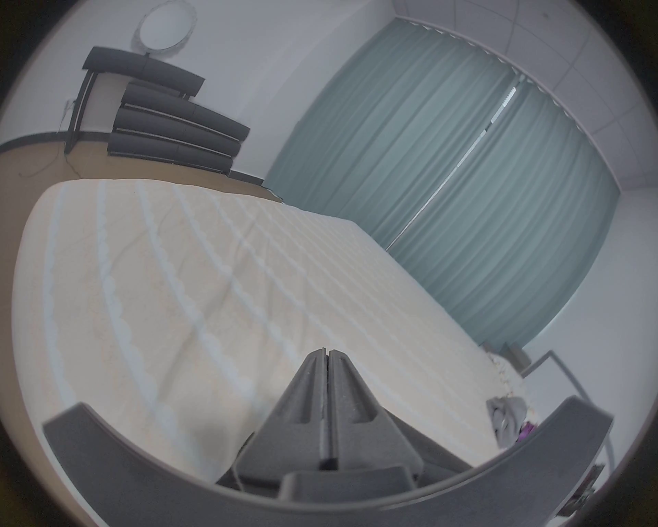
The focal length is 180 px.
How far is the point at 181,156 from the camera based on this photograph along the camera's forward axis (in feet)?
3.647

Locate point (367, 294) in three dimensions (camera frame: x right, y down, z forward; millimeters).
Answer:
(107, 85, 481)

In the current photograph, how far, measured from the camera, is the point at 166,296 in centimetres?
15.2

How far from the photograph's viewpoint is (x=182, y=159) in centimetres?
113.0

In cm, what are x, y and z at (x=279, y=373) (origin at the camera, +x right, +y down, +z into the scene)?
(-5.6, 12.4, 17.8)

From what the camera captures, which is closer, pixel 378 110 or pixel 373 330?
pixel 373 330

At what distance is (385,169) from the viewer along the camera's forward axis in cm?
139.5

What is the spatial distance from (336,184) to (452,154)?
3.498 ft

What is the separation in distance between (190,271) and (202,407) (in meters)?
0.163

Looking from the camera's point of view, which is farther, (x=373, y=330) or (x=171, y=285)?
(x=373, y=330)

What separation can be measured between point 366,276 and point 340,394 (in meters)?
0.544

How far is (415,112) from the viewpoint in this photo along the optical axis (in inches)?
46.25

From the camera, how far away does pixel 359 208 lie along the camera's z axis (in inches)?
61.02

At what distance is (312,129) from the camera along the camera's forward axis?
1611 mm

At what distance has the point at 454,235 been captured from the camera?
4.076ft

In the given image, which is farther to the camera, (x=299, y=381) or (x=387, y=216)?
(x=387, y=216)

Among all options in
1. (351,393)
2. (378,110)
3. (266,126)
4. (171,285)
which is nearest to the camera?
(351,393)

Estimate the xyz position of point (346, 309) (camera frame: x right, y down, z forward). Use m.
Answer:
(0.038, 0.095, 0.363)

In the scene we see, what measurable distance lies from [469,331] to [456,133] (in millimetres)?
1713

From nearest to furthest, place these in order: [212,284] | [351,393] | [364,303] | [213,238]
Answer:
1. [351,393]
2. [212,284]
3. [213,238]
4. [364,303]

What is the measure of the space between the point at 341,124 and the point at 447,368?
78.85 inches

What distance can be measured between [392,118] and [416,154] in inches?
16.78

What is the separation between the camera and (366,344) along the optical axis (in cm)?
31.3
